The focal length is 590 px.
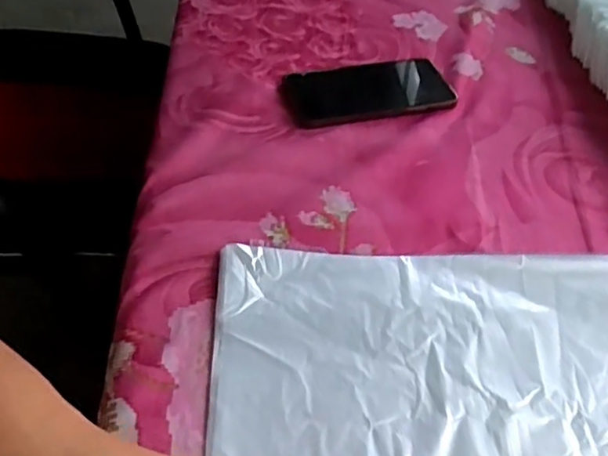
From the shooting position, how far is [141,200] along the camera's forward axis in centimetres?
49.6

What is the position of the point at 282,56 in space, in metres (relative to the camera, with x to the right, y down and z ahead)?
(-0.023, -0.179, 0.620)

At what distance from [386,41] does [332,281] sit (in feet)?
1.12

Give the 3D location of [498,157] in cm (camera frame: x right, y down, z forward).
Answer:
(17.9, -6.5, 54.6)

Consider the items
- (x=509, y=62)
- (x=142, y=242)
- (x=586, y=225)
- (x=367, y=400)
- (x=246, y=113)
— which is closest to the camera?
(x=367, y=400)

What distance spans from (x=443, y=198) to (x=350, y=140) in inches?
4.01

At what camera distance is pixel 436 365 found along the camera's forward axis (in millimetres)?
400

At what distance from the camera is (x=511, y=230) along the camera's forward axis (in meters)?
0.49

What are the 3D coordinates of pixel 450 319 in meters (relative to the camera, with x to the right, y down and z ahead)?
(0.104, 0.065, 0.424)

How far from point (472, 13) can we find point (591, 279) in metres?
0.38

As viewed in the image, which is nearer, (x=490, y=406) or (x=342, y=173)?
(x=490, y=406)

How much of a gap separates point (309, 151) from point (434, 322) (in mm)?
195

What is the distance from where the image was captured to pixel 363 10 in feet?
2.24

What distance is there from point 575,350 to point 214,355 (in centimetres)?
25.0

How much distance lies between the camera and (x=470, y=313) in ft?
1.41

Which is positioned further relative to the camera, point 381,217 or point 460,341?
point 381,217

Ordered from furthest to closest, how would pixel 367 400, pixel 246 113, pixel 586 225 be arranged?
pixel 246 113
pixel 586 225
pixel 367 400

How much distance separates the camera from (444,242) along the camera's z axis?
474mm

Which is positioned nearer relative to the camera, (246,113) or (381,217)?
(381,217)

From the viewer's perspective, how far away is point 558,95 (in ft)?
2.01

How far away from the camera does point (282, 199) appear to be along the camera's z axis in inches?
19.20

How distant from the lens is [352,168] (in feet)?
1.70

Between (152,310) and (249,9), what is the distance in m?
0.40
